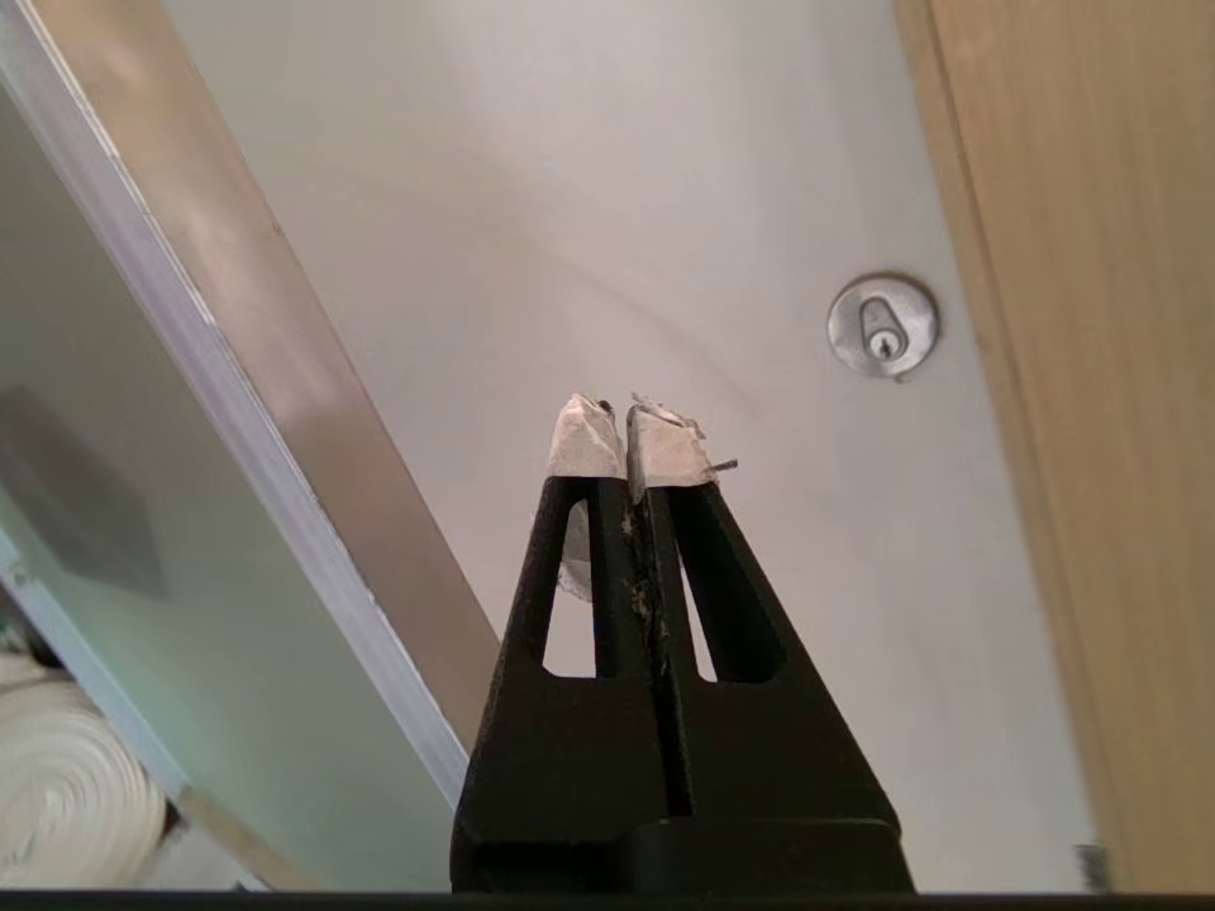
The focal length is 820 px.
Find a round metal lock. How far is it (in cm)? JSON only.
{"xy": [884, 311], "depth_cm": 36.3}
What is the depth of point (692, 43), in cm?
34.6
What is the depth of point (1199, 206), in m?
0.18
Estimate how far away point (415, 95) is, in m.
0.41
